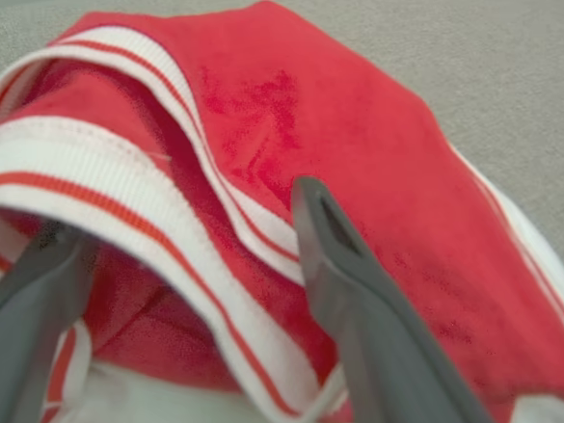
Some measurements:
Prompt: What's the 3D distance the spot at pixel <90, 198> to the spot at pixel <58, 171>?
Response: roughly 0.3in

Prompt: Give me the depth of the spot at pixel <63, 183>.
Response: About 3.0in.

Prompt: Now determine: the spot at pixel <389, 34> or the spot at pixel <90, 198>, which is farther from the camera?
Response: The spot at pixel <389, 34> sits farther back.

Prompt: The spot at pixel <152, 414> is how far from the camera?
Response: I'd say 4.4in.

Prompt: Given the spot at pixel <44, 9> and the spot at pixel <18, 191>, return the one farther from the camera.
Response: Probably the spot at pixel <44, 9>.

Prompt: depth from camera for the spot at pixel <58, 171>
Response: 3.0in, roughly.

Prompt: Checking: how far is the spot at pixel <389, 34> from the spot at pixel <63, 183>?
Response: About 12.3in, straight-line.

